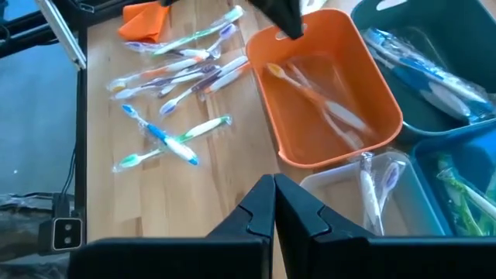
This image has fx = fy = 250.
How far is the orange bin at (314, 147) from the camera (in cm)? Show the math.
Physical size ≈ 15.8 cm
Opposite edges: (267, 107), (377, 69)
Apparent size = sqrt((377 - 267)^2 + (107 - 69)^2) = 116 px
Distance from the camera = focal length * physical size / apparent size = 250 * 15.8 / 116 = 34.1 cm
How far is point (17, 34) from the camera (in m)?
0.554
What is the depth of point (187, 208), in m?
0.371
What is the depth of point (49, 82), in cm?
171.9
